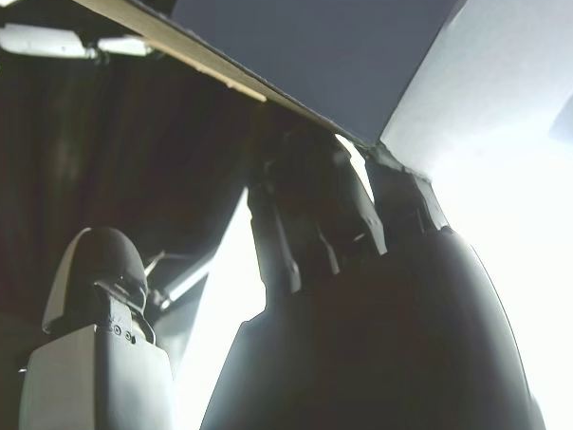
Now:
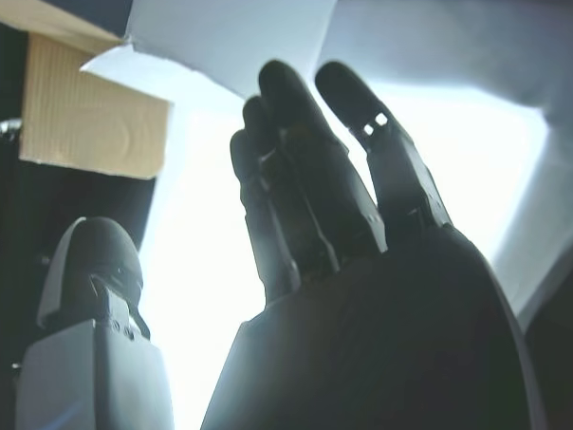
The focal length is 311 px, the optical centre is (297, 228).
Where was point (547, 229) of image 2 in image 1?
out of view
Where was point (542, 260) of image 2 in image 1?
out of view
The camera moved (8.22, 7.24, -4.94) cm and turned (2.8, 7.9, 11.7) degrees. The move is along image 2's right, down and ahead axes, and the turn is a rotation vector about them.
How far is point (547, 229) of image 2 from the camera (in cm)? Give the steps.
In image 1: out of view, so can't triangulate
Depth by eye ≈ 24.4 cm
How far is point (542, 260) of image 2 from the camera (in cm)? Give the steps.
In image 1: out of view, so can't triangulate
Depth by eye ≈ 24.5 cm
